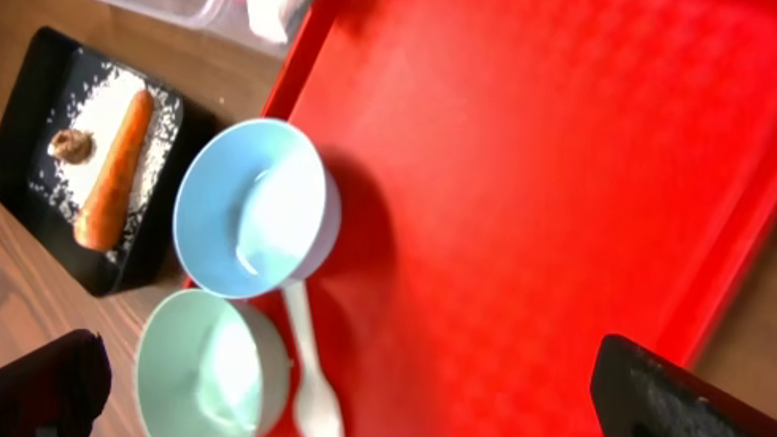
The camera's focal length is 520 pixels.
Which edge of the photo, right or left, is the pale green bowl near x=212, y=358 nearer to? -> left
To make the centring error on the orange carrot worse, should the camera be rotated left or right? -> right
